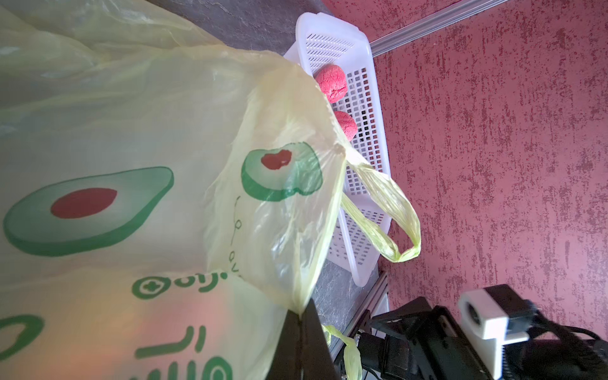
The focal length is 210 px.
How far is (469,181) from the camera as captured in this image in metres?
0.619

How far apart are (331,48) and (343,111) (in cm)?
13.5

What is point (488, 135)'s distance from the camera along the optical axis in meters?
0.585

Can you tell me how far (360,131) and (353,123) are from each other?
6.1 centimetres

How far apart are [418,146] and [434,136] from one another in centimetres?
4.9

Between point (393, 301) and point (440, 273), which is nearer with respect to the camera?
point (440, 273)

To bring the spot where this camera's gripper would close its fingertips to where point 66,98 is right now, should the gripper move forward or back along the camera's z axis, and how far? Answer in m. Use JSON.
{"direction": "forward", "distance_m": 0.059}

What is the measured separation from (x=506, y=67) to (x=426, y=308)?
64.0cm

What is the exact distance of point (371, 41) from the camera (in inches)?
27.40

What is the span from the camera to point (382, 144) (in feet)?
1.520

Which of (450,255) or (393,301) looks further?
(393,301)

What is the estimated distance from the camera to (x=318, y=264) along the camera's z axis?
95mm

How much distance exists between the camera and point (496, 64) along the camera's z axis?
0.564 metres

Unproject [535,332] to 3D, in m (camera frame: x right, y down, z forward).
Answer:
(0.205, 0.118, 0.187)

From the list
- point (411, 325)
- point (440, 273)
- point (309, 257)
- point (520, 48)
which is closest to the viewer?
point (309, 257)

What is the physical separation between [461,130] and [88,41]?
30.59 inches

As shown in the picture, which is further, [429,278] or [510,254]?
[429,278]

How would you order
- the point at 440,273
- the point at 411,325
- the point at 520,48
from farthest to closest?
the point at 440,273, the point at 520,48, the point at 411,325

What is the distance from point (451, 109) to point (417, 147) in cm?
13.0

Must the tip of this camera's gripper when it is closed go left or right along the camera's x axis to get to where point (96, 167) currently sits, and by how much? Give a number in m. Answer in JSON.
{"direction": "left", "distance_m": 0.160}

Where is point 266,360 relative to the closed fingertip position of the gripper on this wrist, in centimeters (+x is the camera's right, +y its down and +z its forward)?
(-2.0, 4.0, 2.5)

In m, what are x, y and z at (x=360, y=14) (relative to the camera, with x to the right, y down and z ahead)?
(0.154, -0.428, 0.559)

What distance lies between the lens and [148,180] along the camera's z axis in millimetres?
186

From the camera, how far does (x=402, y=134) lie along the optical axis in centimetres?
70.7

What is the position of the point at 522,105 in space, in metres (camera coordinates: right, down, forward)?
(0.562, -0.197, 0.543)

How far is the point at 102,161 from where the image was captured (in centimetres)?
16.9

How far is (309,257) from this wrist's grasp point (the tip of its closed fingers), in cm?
2.2
